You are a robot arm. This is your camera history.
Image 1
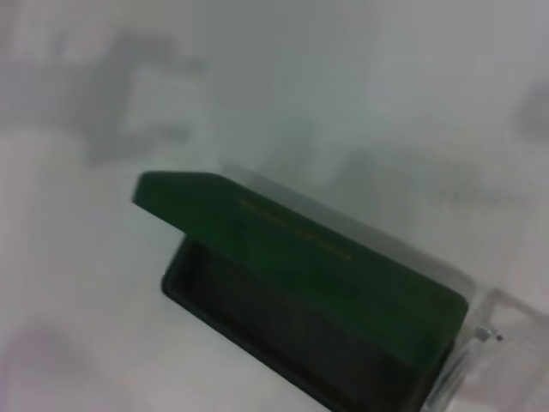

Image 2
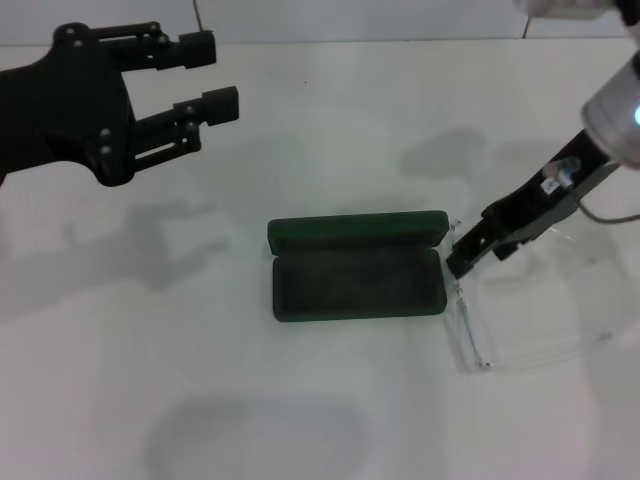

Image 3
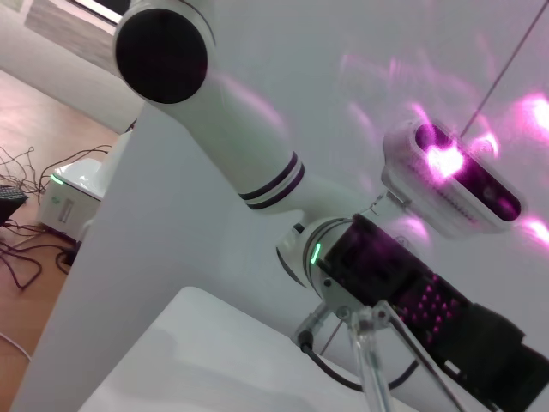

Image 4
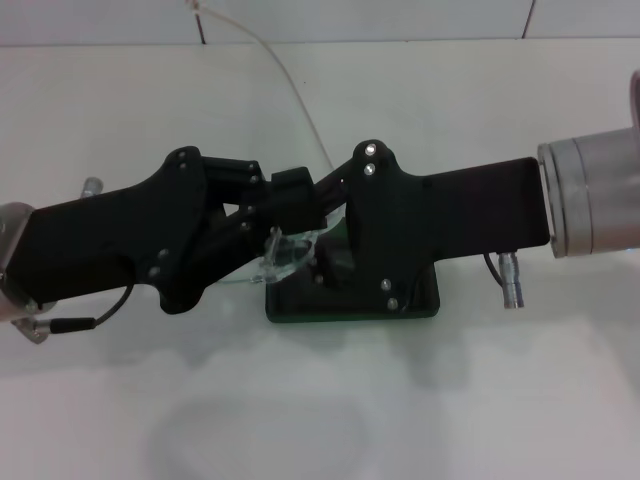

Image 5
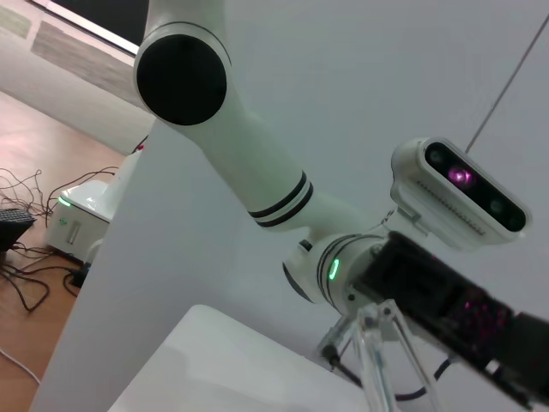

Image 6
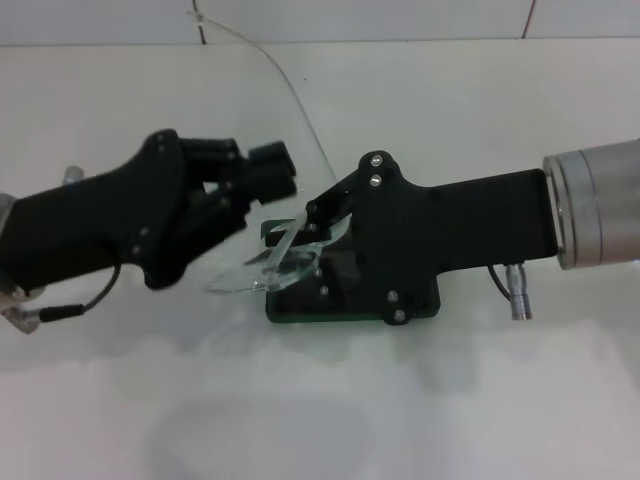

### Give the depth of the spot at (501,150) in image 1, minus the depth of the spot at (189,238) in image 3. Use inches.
-17.0 inches

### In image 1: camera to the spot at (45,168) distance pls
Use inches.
About 15.7 inches

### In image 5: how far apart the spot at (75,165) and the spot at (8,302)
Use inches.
About 39.2 inches

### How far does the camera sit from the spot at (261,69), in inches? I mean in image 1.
About 13.0 inches

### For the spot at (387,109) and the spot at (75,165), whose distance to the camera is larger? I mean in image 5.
The spot at (75,165)

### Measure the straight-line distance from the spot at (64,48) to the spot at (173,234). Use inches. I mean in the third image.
About 101.5 inches

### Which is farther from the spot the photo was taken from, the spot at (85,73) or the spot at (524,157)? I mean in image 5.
The spot at (85,73)

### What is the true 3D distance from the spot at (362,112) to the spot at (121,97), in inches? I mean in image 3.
About 93.2 inches

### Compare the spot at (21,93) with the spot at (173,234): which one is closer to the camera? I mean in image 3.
The spot at (173,234)

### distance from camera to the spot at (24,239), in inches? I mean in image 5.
About 68.3 inches

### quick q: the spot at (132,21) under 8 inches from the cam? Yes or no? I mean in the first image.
No

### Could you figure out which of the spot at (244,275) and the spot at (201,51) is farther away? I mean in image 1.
The spot at (201,51)

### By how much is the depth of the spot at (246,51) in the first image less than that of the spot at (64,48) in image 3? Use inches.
100.0 inches

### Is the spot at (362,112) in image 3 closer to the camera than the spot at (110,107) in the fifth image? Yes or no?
Yes

